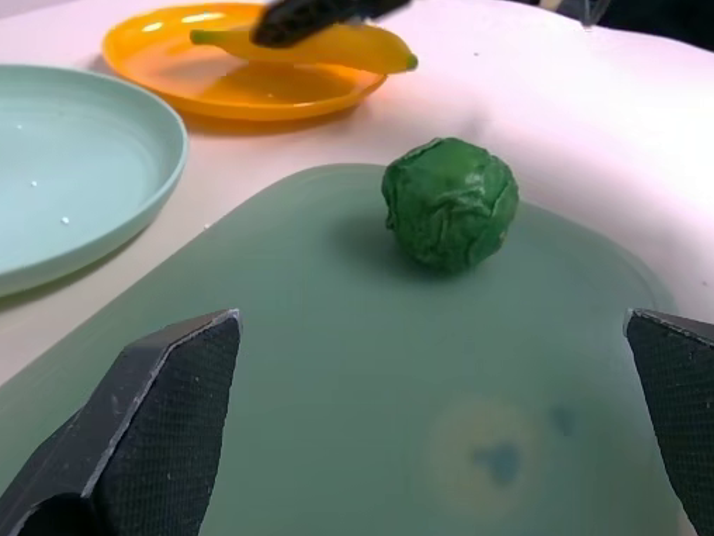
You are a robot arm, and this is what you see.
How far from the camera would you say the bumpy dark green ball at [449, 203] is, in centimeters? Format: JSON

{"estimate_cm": 22.3}

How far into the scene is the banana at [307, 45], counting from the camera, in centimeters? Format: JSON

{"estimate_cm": 38.4}

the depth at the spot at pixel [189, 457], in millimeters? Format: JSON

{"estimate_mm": 77}

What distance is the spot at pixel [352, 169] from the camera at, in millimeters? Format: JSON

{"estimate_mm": 317}

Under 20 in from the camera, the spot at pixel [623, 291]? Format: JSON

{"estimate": true}

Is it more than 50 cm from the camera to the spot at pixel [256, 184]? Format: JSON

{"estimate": false}

